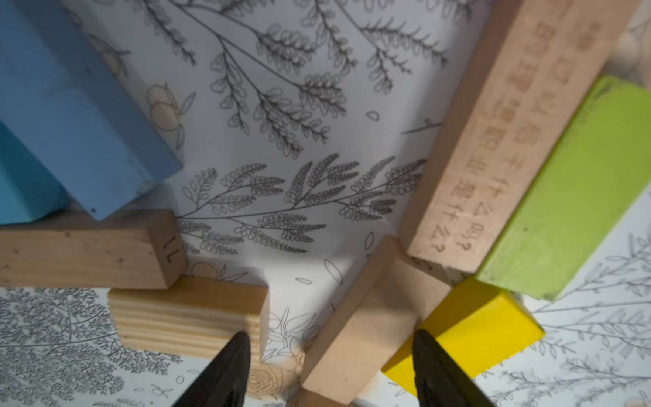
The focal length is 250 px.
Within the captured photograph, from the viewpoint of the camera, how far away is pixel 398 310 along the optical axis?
0.297 ft

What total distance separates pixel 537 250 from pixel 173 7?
12.8cm

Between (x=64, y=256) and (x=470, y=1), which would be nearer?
(x=470, y=1)

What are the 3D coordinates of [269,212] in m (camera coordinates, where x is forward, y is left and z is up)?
(0.094, 0.021, -0.003)

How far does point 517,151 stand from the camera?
0.07 meters

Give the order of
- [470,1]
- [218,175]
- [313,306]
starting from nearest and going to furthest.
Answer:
[470,1], [218,175], [313,306]

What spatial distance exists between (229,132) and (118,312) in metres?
0.08

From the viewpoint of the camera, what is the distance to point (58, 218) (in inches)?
3.69

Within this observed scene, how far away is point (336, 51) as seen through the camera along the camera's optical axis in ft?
0.24

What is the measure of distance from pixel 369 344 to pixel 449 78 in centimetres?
9.2

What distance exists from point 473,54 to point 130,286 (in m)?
0.14

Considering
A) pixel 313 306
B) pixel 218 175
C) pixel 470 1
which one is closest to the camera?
pixel 470 1

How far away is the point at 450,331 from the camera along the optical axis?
0.09 meters

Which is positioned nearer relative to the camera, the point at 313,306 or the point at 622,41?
the point at 622,41

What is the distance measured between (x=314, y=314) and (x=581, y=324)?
11.4 cm

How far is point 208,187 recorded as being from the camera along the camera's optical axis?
0.301 ft

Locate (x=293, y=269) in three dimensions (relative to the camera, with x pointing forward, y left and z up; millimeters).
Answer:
(103, 13, -25)

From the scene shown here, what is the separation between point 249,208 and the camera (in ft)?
0.31

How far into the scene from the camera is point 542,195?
0.07 metres

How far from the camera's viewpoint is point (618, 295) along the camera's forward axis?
0.322 ft

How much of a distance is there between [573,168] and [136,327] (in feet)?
0.52

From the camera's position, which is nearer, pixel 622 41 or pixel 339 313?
pixel 622 41

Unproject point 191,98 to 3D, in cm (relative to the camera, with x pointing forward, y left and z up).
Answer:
(8.0, 4.3, 3.2)
